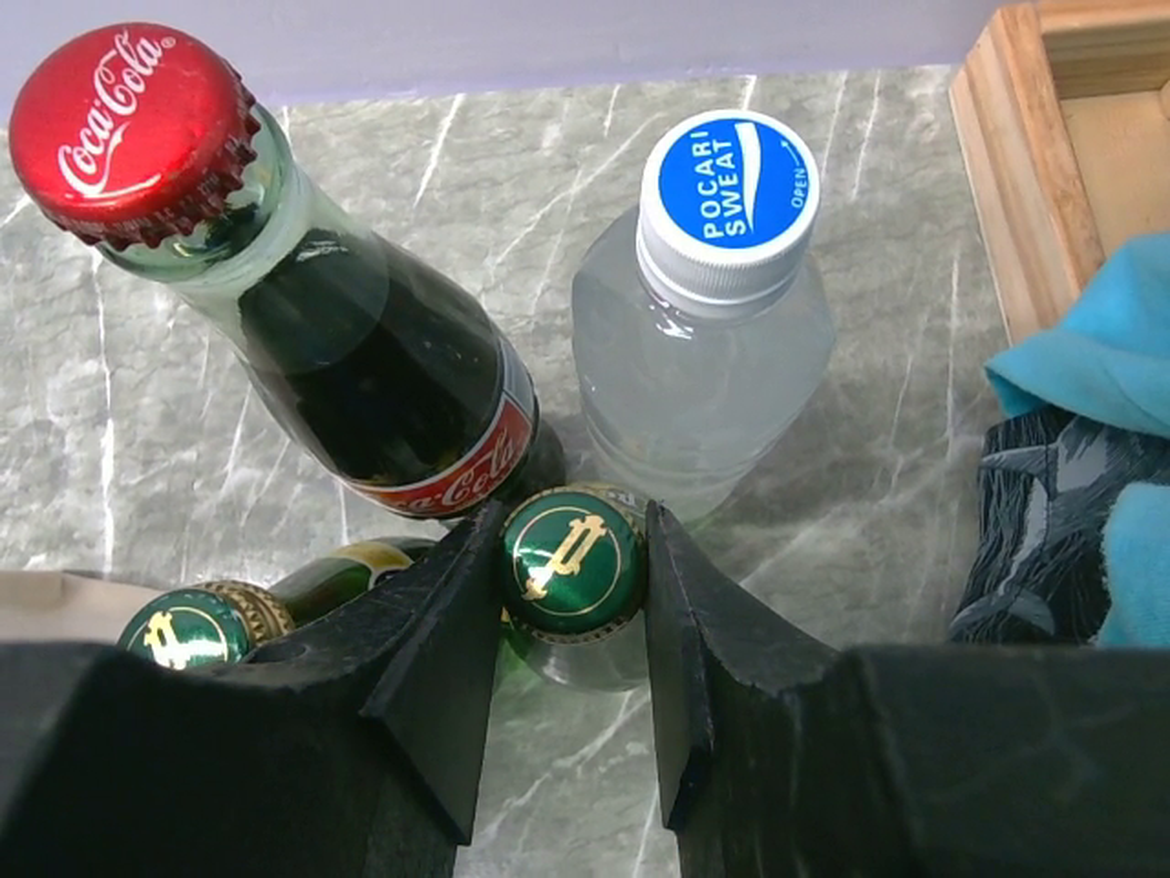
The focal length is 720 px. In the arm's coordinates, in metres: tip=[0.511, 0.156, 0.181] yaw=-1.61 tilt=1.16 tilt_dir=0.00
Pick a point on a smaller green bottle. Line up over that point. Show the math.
Smaller green bottle: at (205, 622)
Where the gripper would land: (573, 524)
Offset right in the image ≈ -0.061 m
Offset up in the image ≈ -0.021 m
Image right, in the arm's axes = (cos(yaw), sin(yaw)) = (cos(-1.61), sin(-1.61)) = (-0.039, -0.999)
Image up, in the arm's axes = (-sin(yaw), cos(yaw)) = (0.999, -0.039)
Move = offset right × image right + offset up × image up = -0.061 × (-0.039, -0.999) + (-0.021) × (0.999, -0.039) = (-0.019, 0.062) m
Goal = tip + move = (0.511, 0.156) + (-0.019, 0.062) = (0.492, 0.218) m
Distance to move = √((-0.019)² + 0.062²) = 0.065 m
Already lined up (within 0.02 m)? 0.065 ≥ 0.02, so no
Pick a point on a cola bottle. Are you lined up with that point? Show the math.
Cola bottle: at (143, 147)
Where the gripper would land: (573, 524)
Offset right in the image ≈ -0.040 m
Offset up in the image ≈ 0.029 m
Image right, in the arm's axes = (cos(yaw), sin(yaw)) = (cos(-1.61), sin(-1.61)) = (-0.039, -0.999)
Image up, in the arm's axes = (-sin(yaw), cos(yaw)) = (0.999, -0.039)
Move = offset right × image right + offset up × image up = -0.040 × (-0.039, -0.999) + 0.029 × (0.999, -0.039) = (0.031, 0.039) m
Goal = tip + move = (0.511, 0.156) + (0.031, 0.039) = (0.542, 0.195) m
Distance to move = √(0.031² + 0.039²) = 0.050 m
Lined up (within 0.02 m)? 0.050 ≥ 0.02, so no
